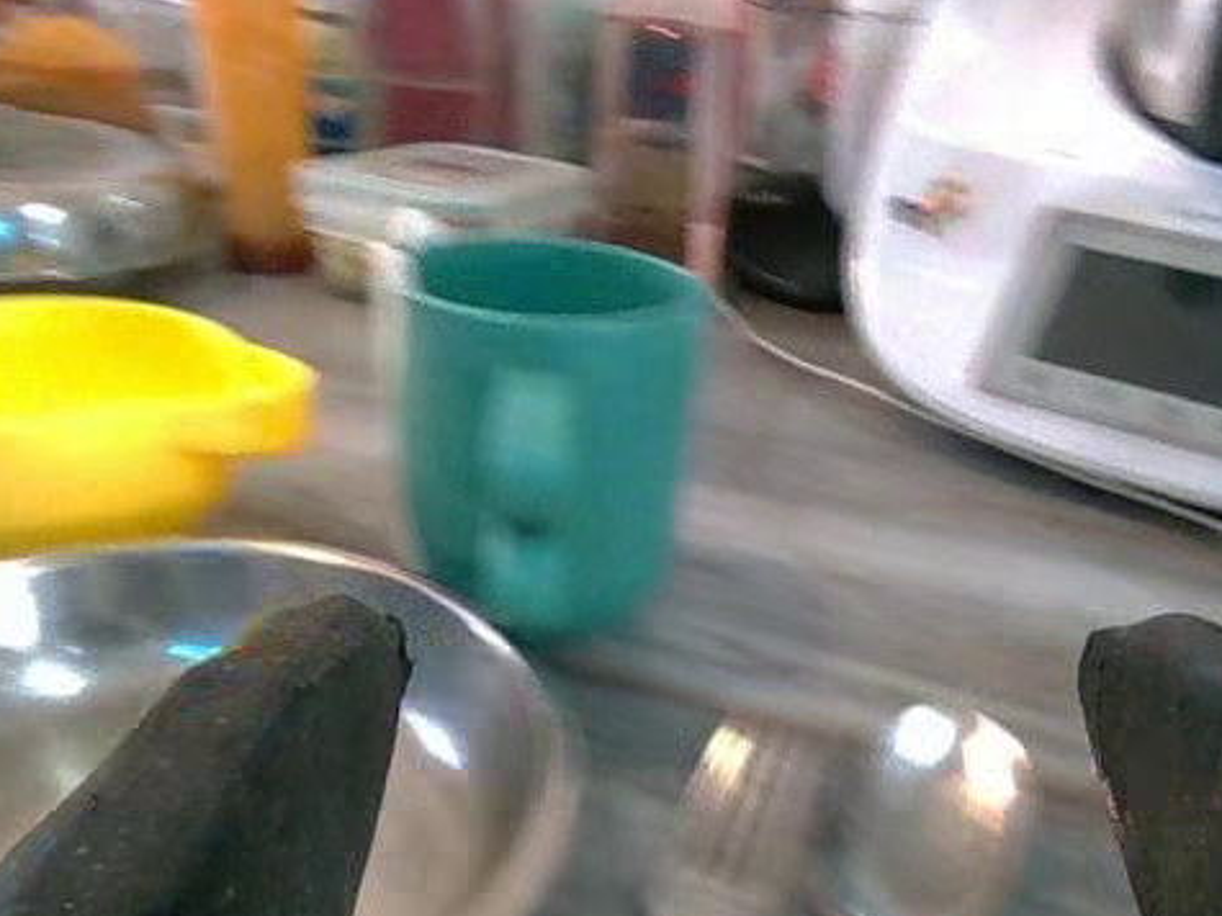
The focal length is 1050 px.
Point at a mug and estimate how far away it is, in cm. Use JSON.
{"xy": [544, 428], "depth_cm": 22.4}
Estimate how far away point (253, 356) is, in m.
0.303
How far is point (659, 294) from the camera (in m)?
0.283
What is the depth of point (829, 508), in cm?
38.8
